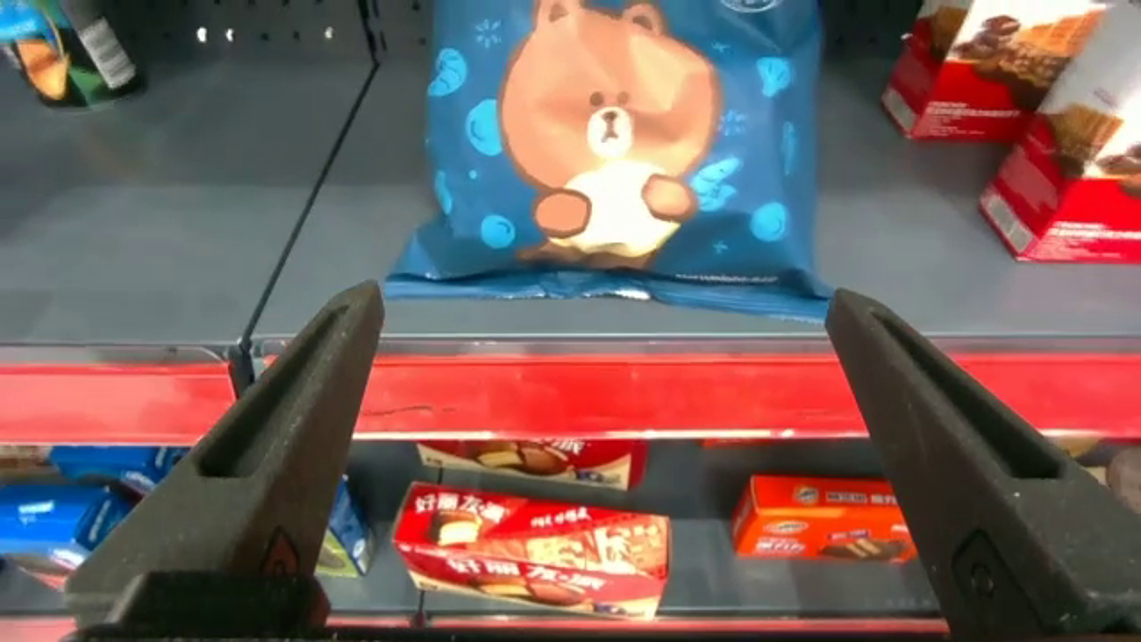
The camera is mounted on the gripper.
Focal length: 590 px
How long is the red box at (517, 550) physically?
Approximately 8.7 inches.
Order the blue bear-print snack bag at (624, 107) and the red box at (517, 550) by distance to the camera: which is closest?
The blue bear-print snack bag is closest.
